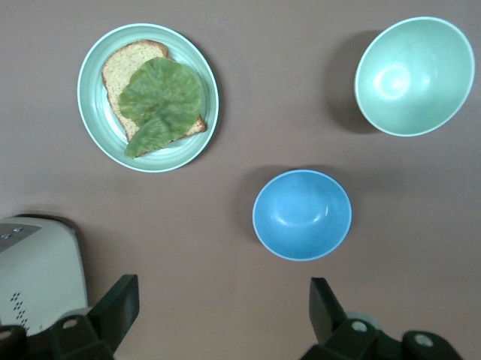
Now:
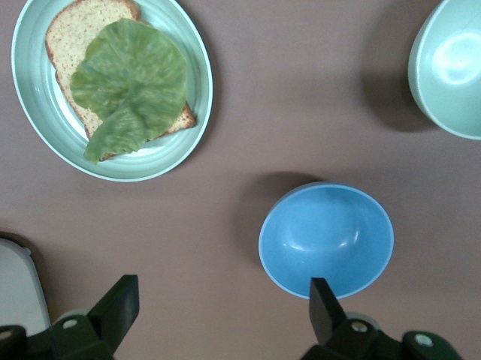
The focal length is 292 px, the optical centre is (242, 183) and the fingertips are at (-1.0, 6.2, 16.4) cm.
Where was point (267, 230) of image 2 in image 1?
[259, 206]
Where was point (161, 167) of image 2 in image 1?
[180, 161]
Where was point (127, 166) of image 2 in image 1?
[154, 161]
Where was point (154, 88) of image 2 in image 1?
[177, 104]
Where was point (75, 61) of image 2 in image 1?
[121, 86]
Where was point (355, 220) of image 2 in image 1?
[324, 199]
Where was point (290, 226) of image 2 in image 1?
[275, 204]
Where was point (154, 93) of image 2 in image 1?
[177, 107]
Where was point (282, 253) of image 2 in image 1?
[270, 225]
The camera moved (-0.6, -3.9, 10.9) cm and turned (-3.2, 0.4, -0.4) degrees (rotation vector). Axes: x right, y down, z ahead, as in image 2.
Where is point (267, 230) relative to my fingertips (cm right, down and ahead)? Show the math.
Match in image 1: (259, 206)
Lens distortion: small
With the camera's turn undone = (259, 206) rotated by (3.2, -0.4, 0.4) degrees = (257, 190)
Disparity in y = 190 − 230 = -40 px
Pixels from centre = 190 − 183 = 7 px
Depth = (focal length × move down − pixels from centre × move ahead) ÷ disparity = (292 × (-3.9) − 7 × 10.9) ÷ (-40) = (-1138.8 − 76.3) ÷ (-40) = -1215.1 ÷ (-40) = 30.4 cm
Right of the camera = (x − centre x) × depth ÷ focal length = (267 − 242) × 30.4 ÷ 292 = 2.6 cm
Down from the camera = (y − centre y) × depth ÷ focal length = (230 − 183) × 30.4 ÷ 292 = 4.9 cm
From the fingertips = (right, down, depth) − fingertips = (2.6, 4.9, 30.4) − (-1.0, 6.2, 16.4) = (3.6, -1.3, 14.0) cm
Between the fingers? no
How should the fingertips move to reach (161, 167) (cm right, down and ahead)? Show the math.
Match in image 1: (180, 161)
Lens distortion: small
With the camera's turn undone = (180, 161) rotated by (3.2, -0.4, 0.4) degrees = (178, 144)
Disparity in y = 144 − 167 = -23 px
Pixels from centre = 144 − 183 = -39 px
Depth = (focal length × move down − pixels from centre × move ahead) ÷ disparity = (292 × (-3.9) − (-39) × 10.9) ÷ (-23) = (-1138.8 − (-425.1)) ÷ (-23) = -713.7 ÷ (-23) = 31.0 cm
Right of the camera = (x − centre x) × depth ÷ focal length = (161 − 242) × 31.0 ÷ 292 = -8.6 cm
Down from the camera = (y − centre y) × depth ÷ focal length = (167 − 183) × 31.0 ÷ 292 = -1.7 cm
From the fingertips = (right, down, depth) − fingertips = (-8.6, -1.7, 31.0) − (-1.0, 6.2, 16.4) = (-7.6, -7.9, 14.6) cm
Between the fingers? no
